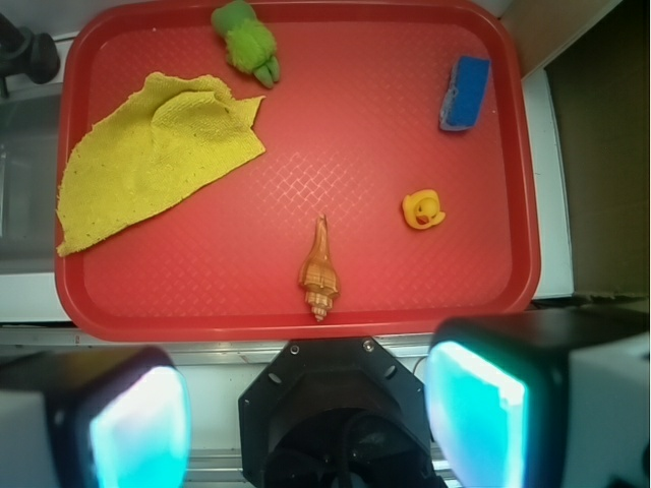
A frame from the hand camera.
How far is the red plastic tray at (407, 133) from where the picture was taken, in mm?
314
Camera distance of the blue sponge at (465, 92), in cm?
29.1
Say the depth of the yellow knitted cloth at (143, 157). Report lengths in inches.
11.9
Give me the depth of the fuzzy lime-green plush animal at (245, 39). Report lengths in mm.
289
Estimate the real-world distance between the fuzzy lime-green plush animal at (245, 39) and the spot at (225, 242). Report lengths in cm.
18.2
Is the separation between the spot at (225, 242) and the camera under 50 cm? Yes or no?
yes
